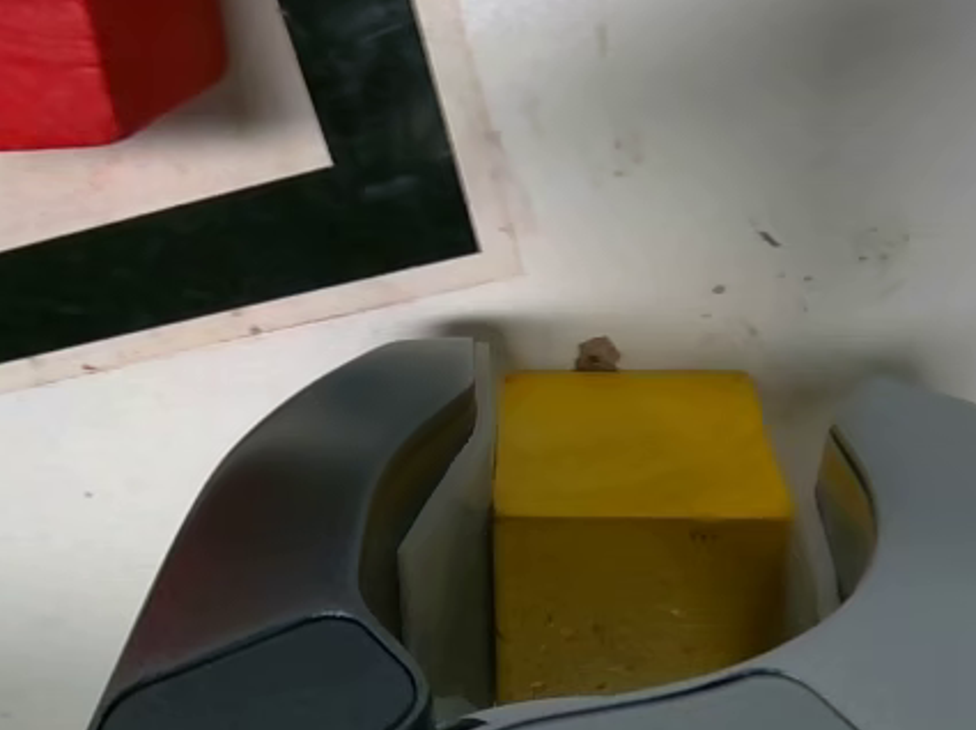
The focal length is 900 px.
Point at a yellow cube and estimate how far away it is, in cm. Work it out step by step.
Pixel: (641, 556)
Opposite edges: (494, 536), (791, 536)
Size in the image = 791 - 494 = 297 px
Physical size: about 3.6 cm
Depth = focal length * physical size / size in the image = 900 * 3.6 / 297 = 10.9 cm
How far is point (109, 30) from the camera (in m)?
0.091
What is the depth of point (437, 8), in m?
0.116
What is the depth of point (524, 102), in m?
0.122
